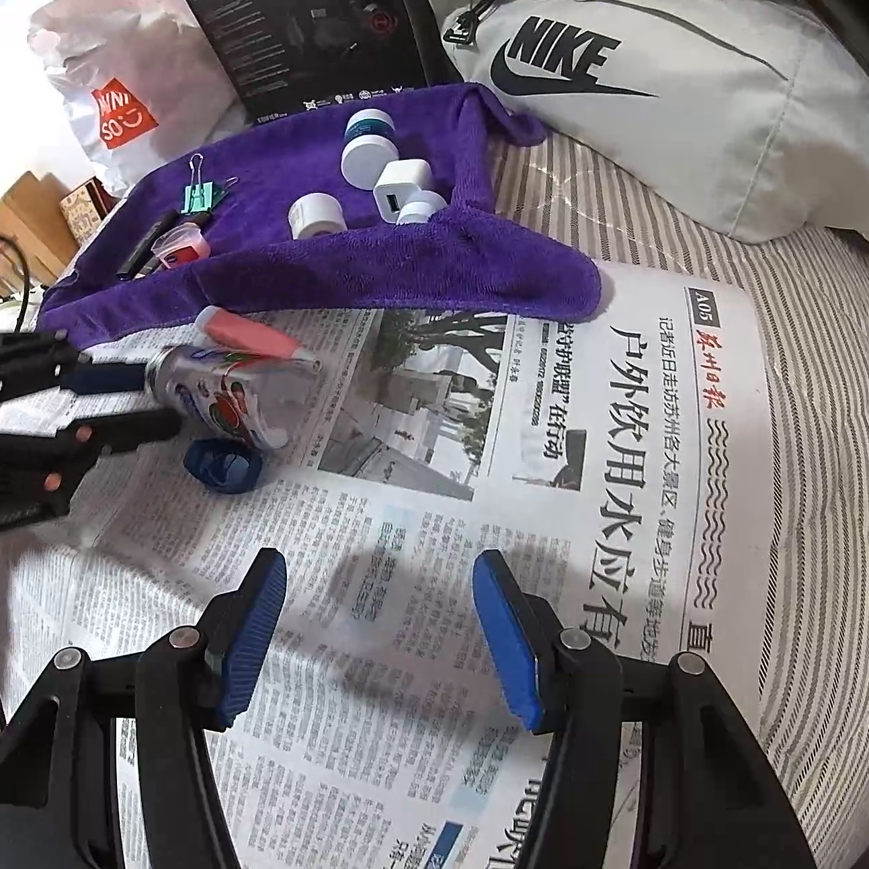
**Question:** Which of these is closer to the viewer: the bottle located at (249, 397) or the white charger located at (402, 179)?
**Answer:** the bottle

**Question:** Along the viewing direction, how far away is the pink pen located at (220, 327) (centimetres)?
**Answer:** 19.1cm

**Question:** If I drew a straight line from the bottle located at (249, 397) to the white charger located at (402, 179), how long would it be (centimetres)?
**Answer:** 13.7cm

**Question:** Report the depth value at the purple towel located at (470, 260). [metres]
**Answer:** 0.147m

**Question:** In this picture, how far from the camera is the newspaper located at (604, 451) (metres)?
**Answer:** 0.128m

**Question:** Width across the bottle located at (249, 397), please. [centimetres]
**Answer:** 3.3cm

